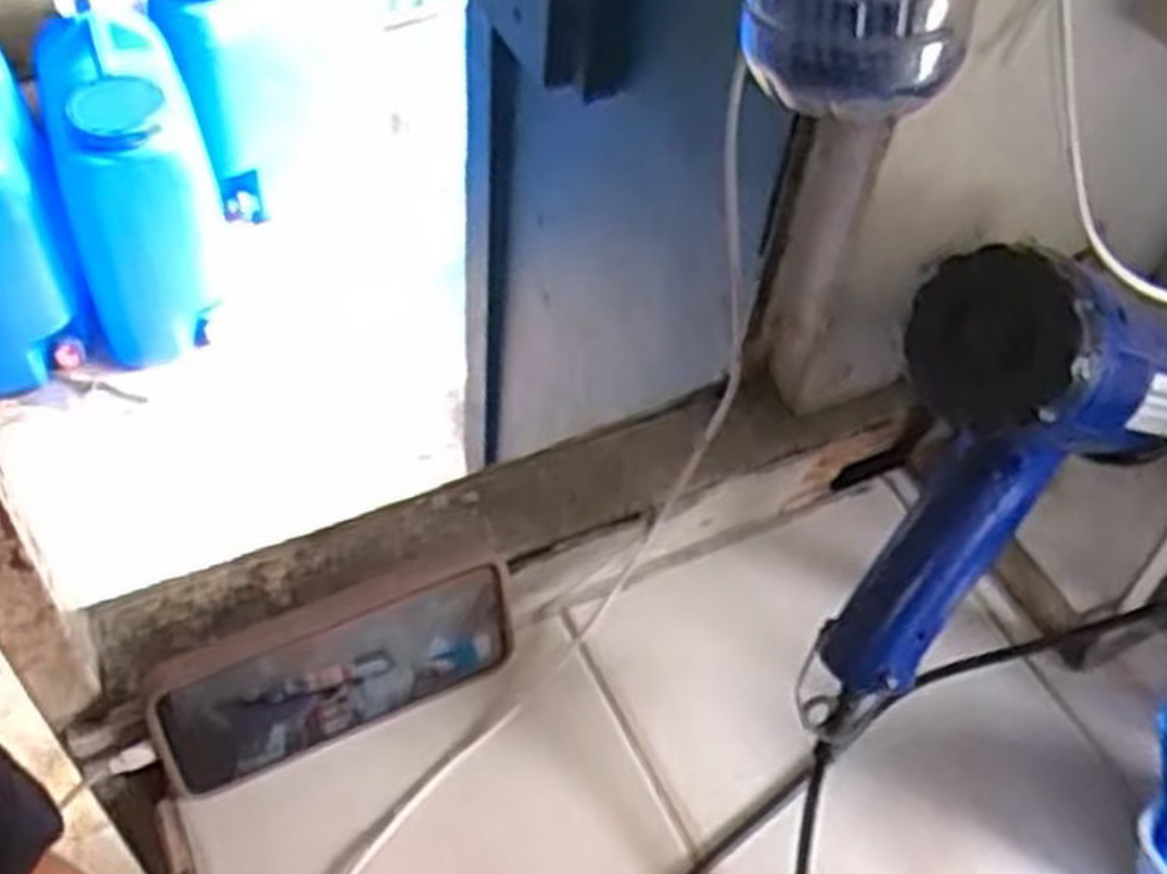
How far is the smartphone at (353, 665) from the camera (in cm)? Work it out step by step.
Edges: (154, 749), (507, 596)
True span parallel to the image plane: about 17.3 cm
Apparent span = sqrt((507 - 154)^2 + (749 - 596)^2) = 385 px
Focal length: about 1230 px
Distance = focal length * true span / apparent span = 1230 * 17.3 / 385 = 55.3 cm
